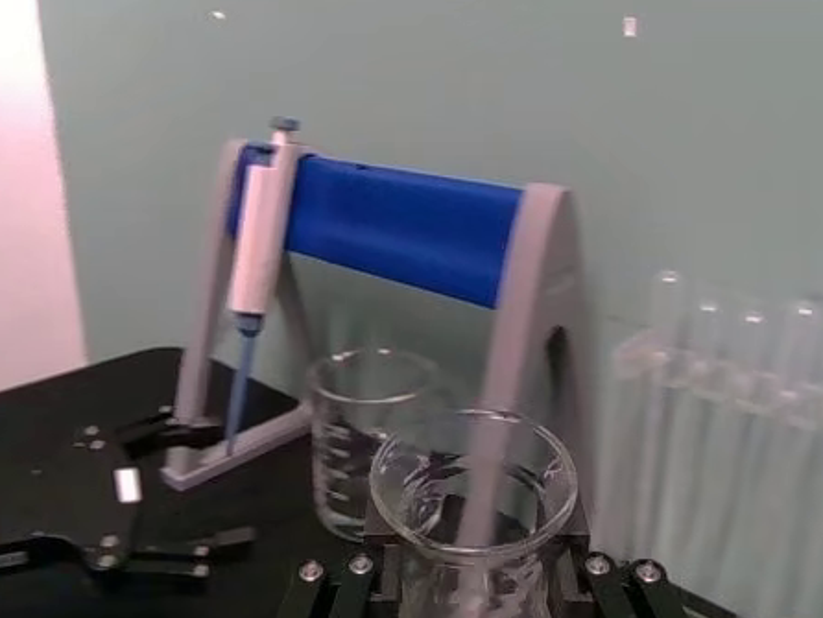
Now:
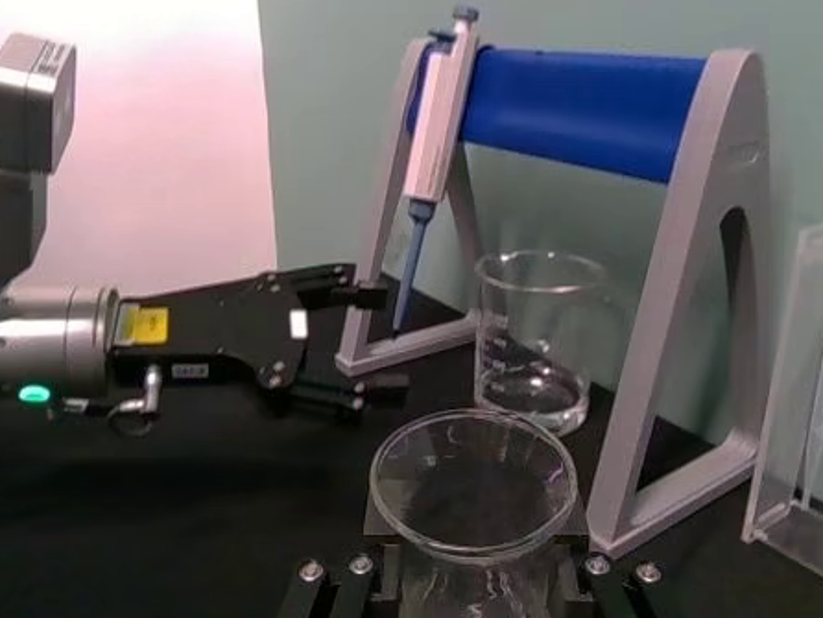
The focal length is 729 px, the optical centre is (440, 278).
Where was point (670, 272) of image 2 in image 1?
[503, 395]
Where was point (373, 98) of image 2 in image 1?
[185, 178]
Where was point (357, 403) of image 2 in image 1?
[200, 569]
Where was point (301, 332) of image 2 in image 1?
[132, 495]
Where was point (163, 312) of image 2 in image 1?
out of view
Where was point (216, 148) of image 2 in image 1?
[4, 225]
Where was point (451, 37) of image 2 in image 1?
[271, 150]
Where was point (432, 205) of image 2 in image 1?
[260, 317]
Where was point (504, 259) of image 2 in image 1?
[337, 359]
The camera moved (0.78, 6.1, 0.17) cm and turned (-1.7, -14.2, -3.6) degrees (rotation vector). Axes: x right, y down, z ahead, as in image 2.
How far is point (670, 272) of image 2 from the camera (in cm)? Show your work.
In image 1: (503, 395)
Lens distortion: small
Without the rotation = (503, 395) rotated by (1.7, 14.2, 3.6) degrees = (685, 388)
Shift in y = 388 - 272 = 116 px
Pixels from centre = 388 - 278 = 110 px
Depth = (focal length * move down - pixels from centre * move ahead) / shift = (729 * 6.1 - 110 * 0.17) / 116 = (4446.9 - 18.7) / 116 = 4428.2 / 116 = 38.2 cm
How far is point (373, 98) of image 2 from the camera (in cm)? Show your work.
In image 1: (185, 178)
Lens distortion: small
Without the rotation = (185, 178) rotated by (1.7, 14.2, 3.6) degrees = (381, 152)
Shift in y = 152 - 98 = 54 px
Pixels from centre = 152 - 278 = -126 px
Depth = (focal length * move down - pixels from centre * move ahead) / shift = (729 * 6.1 - (-126) * 0.17) / 54 = (4446.9 - (-21.42)) / 54 = 4468.32 / 54 = 82.7 cm
